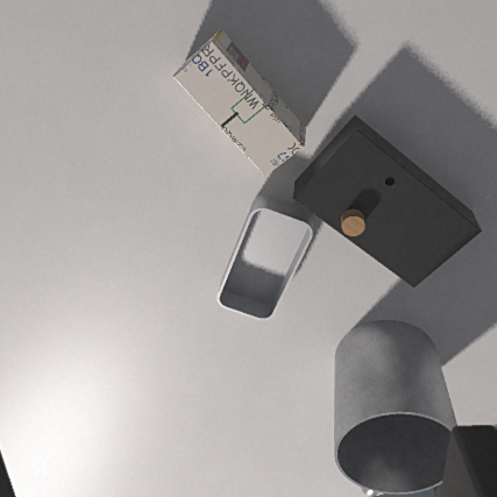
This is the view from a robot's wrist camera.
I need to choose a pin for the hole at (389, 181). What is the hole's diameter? Roughly 0.5 cm.
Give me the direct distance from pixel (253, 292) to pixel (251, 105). Roughly 14.0 cm.
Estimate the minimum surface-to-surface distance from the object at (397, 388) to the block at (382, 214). Roughly 4.4 cm.
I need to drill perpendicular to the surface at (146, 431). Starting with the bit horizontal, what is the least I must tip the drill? Roughly 90°.
